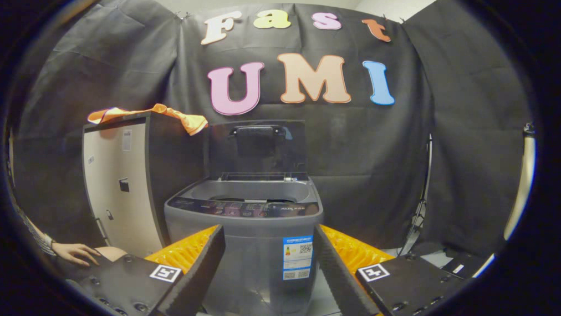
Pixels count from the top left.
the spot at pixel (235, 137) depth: 61.7 centimetres.
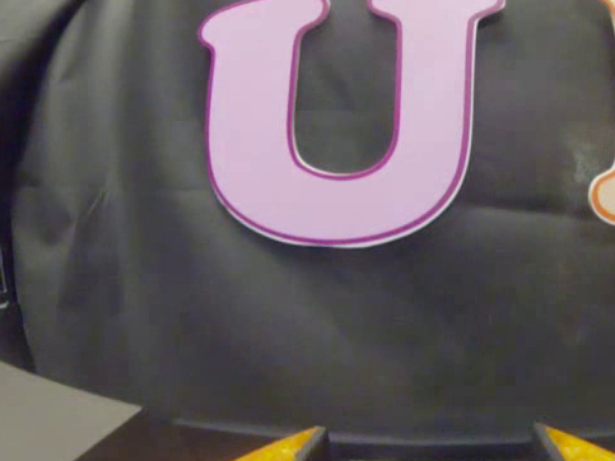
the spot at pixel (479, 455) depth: 16.3 centimetres.
